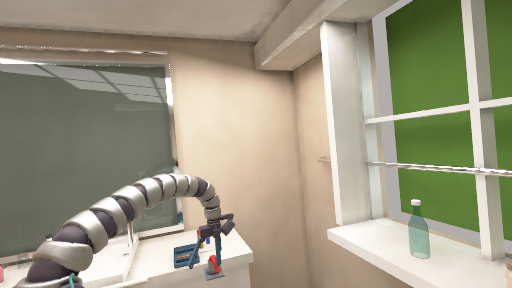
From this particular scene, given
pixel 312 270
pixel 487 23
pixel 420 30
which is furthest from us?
pixel 312 270

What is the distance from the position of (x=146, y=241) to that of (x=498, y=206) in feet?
6.494

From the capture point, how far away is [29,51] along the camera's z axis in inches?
63.44

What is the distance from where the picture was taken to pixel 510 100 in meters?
0.791

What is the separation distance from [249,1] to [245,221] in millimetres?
1663

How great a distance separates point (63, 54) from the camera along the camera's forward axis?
167.3cm

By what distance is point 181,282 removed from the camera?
1326 millimetres

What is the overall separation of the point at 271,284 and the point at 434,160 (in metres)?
1.665

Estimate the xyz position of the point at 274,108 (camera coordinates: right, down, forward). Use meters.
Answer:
(0.168, -0.322, 2.190)

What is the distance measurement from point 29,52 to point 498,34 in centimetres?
256.7

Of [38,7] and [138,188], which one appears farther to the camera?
[38,7]

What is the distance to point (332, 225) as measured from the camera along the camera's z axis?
187.9 cm

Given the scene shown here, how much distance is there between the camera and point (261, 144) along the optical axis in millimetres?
2140

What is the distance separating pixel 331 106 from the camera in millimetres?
1347

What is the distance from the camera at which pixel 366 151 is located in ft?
4.579

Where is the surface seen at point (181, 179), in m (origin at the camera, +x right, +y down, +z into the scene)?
(-0.287, 0.137, 0.928)

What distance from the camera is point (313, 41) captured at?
5.324 feet

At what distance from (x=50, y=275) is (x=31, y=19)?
1752 millimetres

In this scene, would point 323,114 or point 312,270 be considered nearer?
point 323,114

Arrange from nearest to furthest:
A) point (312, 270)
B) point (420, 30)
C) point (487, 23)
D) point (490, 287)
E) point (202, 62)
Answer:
point (490, 287)
point (487, 23)
point (420, 30)
point (202, 62)
point (312, 270)

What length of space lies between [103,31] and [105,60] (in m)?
0.213

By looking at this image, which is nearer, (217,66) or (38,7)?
(38,7)

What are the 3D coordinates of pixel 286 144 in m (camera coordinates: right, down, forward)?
(0.281, 0.005, 2.221)
